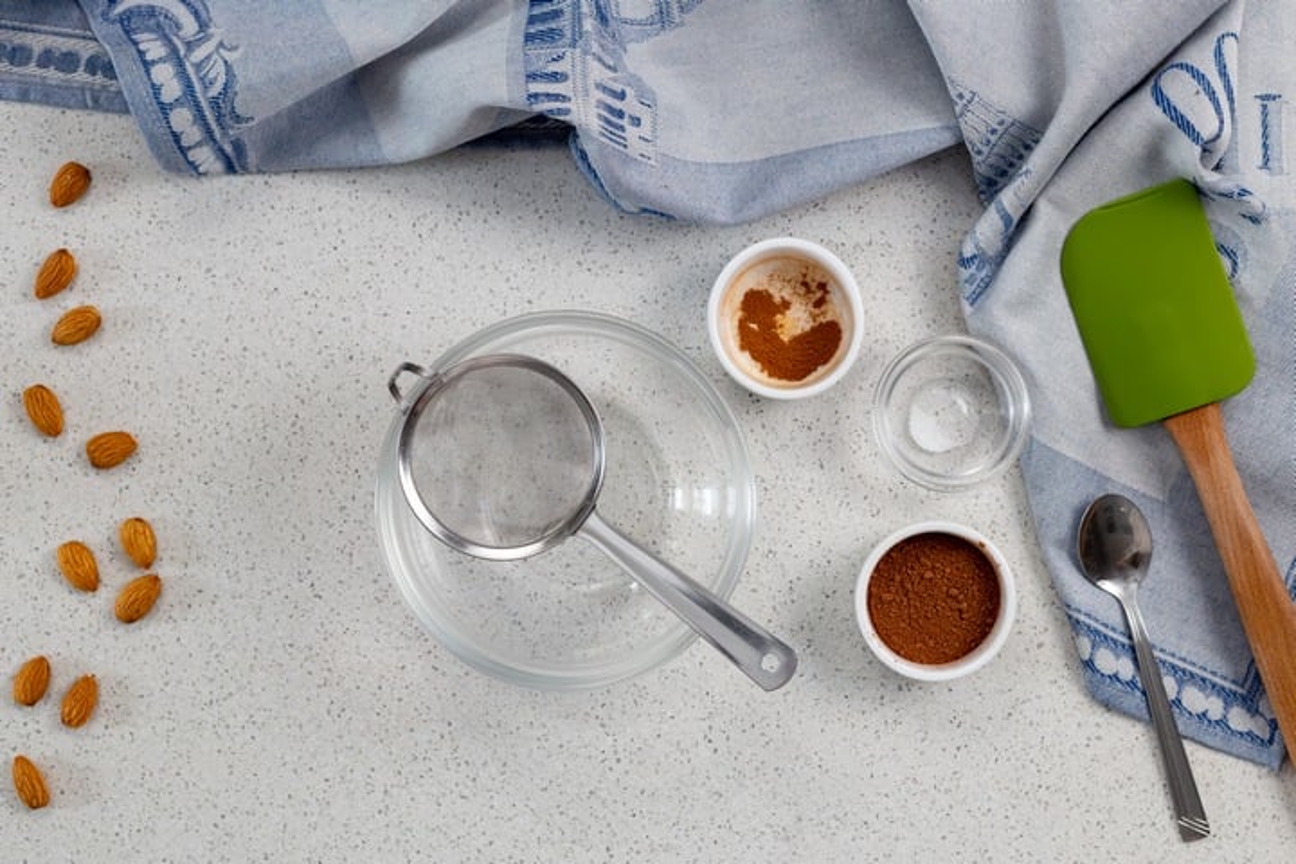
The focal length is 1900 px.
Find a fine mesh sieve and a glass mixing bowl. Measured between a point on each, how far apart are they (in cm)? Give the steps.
Fine mesh sieve: pixel (540, 488), depth ~ 79.6 cm
Glass mixing bowl: pixel (639, 495), depth ~ 81.7 cm
Gap across the image ~ 4.2 cm
Depth gap = 81.7 - 79.6 = 2.1 cm
Straight-line distance = sqrt(gap across the image**2 + depth gap**2) = sqrt(4.2**2 + 2.1**2) = 4.7 cm
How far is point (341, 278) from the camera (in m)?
0.824
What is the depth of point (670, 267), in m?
0.824
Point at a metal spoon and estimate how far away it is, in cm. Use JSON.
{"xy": [1120, 578], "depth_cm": 80.5}
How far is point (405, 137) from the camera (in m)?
0.811
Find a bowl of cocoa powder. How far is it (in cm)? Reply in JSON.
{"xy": [935, 602], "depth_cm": 79.8}
